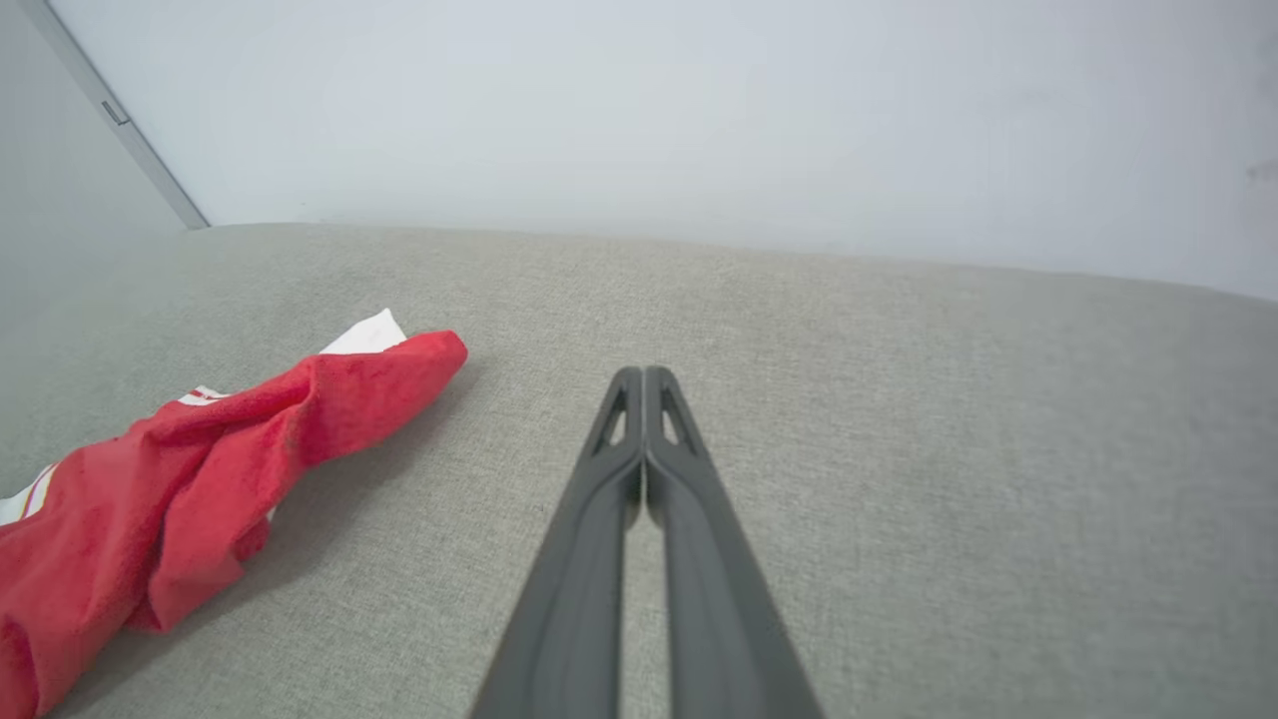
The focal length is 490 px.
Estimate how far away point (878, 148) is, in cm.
45.5
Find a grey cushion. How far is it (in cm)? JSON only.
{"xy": [991, 430], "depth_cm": 22.4}
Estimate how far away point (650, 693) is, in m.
0.163
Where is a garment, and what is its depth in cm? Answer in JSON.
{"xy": [131, 537], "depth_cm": 17.0}
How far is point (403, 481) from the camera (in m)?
0.235
